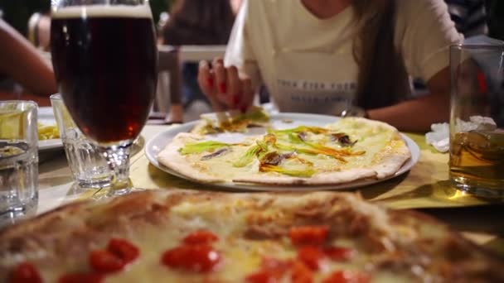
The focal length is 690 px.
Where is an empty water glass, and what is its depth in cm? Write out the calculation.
Location: (80, 151)
Opposite edges: (50, 96), (100, 187)
Size in the image = √((100 − 50)² + (187 − 96)²) = 104 px
Actual size ≈ 10.5 cm
Distance from the camera = focal length × actual size ÷ size in the image = 690 × 10.5 ÷ 104 = 69.7 cm
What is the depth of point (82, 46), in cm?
55.1
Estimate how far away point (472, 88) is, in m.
0.648
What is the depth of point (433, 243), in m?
0.488
